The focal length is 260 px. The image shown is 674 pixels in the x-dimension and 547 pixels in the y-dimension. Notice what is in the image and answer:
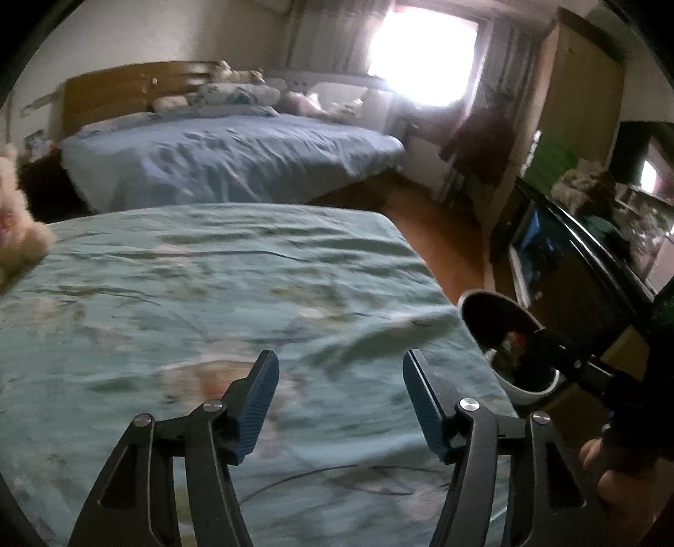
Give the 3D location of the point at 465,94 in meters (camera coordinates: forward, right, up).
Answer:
(1.705, 1.103, 1.679)

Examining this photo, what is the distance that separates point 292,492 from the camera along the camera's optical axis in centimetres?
15.1

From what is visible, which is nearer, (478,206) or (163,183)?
(163,183)

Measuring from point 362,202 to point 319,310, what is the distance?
1.200 meters

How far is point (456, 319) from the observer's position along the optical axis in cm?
30.1

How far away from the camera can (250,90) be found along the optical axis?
1.273m

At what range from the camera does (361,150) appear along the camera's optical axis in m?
1.067

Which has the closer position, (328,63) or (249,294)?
(249,294)

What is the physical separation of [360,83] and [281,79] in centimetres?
64.3

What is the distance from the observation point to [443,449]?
0.217ft

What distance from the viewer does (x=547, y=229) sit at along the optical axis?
2.235 ft

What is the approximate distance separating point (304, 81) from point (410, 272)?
2.081 m

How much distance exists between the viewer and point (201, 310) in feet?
0.777

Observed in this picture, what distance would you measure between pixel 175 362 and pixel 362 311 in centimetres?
19.5

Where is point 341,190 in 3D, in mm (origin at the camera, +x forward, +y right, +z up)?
(1058, 3, 389)

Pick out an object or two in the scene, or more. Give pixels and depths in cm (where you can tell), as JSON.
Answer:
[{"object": "blue bed", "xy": [236, 160], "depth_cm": 53.5}, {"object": "trash bin", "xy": [533, 389]}]

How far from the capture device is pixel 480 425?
0.064 m

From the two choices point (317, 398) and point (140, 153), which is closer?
point (317, 398)
